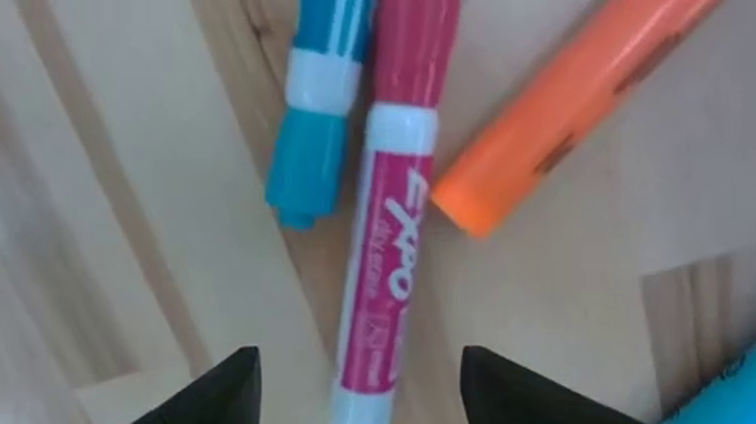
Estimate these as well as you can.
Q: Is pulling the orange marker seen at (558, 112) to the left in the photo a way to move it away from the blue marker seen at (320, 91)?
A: no
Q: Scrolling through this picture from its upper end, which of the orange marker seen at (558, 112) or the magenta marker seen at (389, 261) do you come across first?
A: the orange marker
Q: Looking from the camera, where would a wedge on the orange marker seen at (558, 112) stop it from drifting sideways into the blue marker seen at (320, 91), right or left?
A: left
